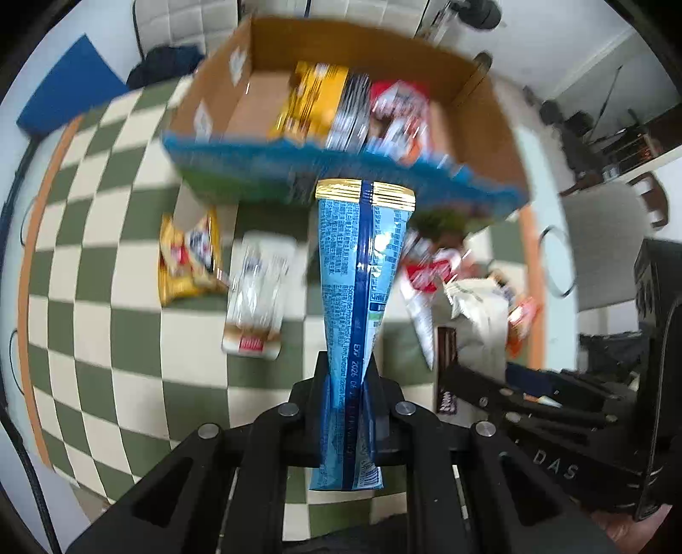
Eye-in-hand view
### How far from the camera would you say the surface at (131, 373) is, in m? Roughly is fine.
Around 0.21 m

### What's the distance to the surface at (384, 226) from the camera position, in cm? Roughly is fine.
Around 9 cm

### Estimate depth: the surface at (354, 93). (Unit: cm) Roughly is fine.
Around 26 cm

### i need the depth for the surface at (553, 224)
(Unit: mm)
Around 358 mm

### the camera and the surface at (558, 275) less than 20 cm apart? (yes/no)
No

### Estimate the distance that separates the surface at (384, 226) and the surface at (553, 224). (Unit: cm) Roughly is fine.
Around 47 cm

